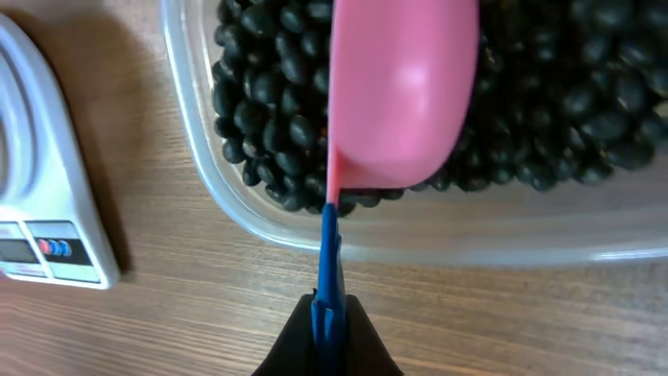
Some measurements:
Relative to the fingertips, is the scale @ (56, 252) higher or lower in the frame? higher
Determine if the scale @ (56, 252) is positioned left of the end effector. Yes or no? yes
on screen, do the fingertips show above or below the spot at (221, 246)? below
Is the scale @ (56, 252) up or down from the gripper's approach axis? down
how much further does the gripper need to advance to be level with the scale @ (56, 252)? 14.9 cm
